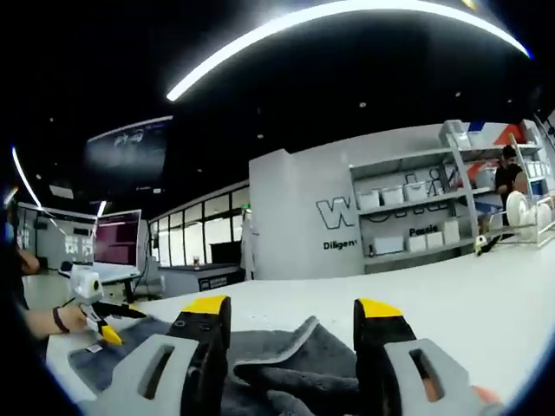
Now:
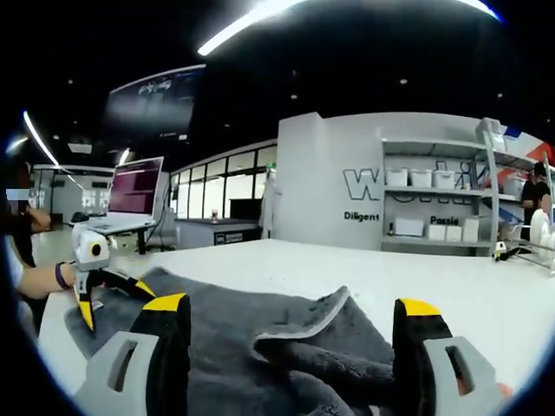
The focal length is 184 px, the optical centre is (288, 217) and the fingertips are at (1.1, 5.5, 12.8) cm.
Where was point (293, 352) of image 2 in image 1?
[267, 375]
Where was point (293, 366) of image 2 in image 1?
[269, 386]
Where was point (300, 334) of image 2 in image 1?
[272, 360]
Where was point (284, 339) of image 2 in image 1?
[256, 364]
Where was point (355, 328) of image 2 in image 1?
[328, 351]
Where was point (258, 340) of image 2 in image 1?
[236, 367]
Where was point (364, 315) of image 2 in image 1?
[336, 338]
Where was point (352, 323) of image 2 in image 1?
[325, 347]
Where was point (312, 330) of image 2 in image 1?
[283, 356]
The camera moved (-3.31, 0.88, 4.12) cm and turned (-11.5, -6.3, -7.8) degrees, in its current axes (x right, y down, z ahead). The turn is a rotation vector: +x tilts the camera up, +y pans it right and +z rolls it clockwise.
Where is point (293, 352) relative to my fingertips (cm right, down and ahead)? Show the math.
Same point in image 1: (267, 375)
Lens distortion: too large to triangulate
Depth by eye: about 14.4 cm
Right of the camera: about 0.5 cm
Down from the camera: about 13.2 cm
From the fingertips = (right, down, depth) - fingertips = (0.5, 13.2, 14.4) - (1.1, 5.5, 12.8) = (-0.6, 7.7, 1.6) cm
If I closed now, would that point be between the fingertips? no
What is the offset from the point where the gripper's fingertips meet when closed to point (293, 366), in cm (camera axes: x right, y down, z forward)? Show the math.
Same point in image 1: (269, 386)
Lens distortion: too large to triangulate
Depth by eye: about 13.8 cm
Right of the camera: about 0.5 cm
Down from the camera: about 14.8 cm
From the fingertips = (right, down, depth) - fingertips = (0.5, 14.8, 13.8) - (1.1, 5.5, 12.8) = (-0.6, 9.3, 1.0) cm
If I closed now, would that point be between the fingertips? no
